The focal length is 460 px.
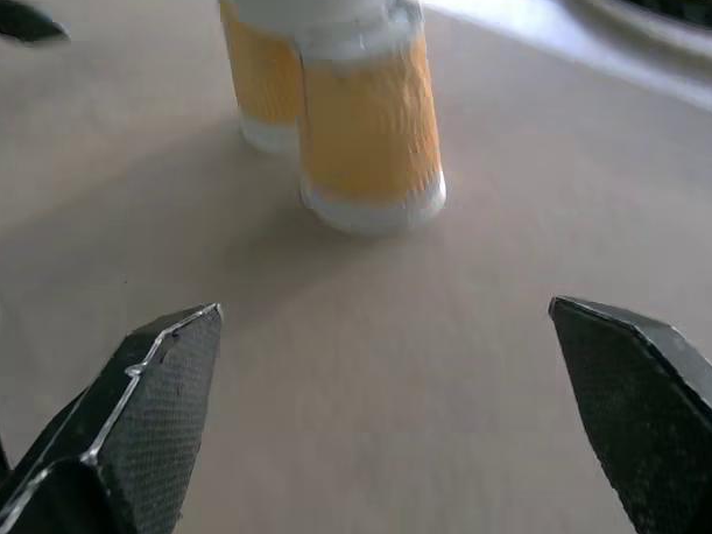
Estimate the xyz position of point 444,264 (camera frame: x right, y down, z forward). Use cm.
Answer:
(3.8, -0.1, 19.8)

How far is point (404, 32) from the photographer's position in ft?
0.562

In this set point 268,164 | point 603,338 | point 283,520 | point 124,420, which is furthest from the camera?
point 268,164

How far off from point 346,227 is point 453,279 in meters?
0.057

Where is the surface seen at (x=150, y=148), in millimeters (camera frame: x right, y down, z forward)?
(-129, -74, 283)

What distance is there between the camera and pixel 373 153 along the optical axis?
0.199m

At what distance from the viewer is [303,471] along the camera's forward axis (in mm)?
156

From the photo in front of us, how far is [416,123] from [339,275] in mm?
73

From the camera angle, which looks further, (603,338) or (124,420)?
(603,338)

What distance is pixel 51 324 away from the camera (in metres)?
0.212

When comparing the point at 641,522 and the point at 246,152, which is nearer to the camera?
the point at 641,522

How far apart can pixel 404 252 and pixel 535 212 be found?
0.198ft

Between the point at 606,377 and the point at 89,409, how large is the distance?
0.083m

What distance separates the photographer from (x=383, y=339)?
7.17 inches

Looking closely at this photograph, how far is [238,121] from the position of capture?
0.931 ft

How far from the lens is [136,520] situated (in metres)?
0.062

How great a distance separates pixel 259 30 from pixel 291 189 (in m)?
0.076

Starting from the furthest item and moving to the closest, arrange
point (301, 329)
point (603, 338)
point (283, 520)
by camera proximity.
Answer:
1. point (301, 329)
2. point (283, 520)
3. point (603, 338)

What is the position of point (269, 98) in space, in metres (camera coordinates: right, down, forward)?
(-0.046, -0.090, 0.242)

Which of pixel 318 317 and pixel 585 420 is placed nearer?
pixel 585 420

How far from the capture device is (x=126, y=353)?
0.230ft

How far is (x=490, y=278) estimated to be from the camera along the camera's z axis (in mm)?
190

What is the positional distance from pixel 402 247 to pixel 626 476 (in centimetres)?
13.8
